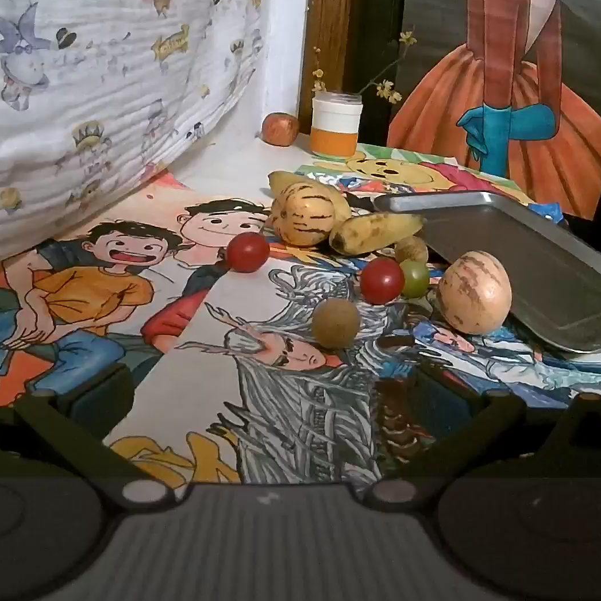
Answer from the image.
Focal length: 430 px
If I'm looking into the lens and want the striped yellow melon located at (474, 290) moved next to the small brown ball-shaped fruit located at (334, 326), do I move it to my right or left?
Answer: right
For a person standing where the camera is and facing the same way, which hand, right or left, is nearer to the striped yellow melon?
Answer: right
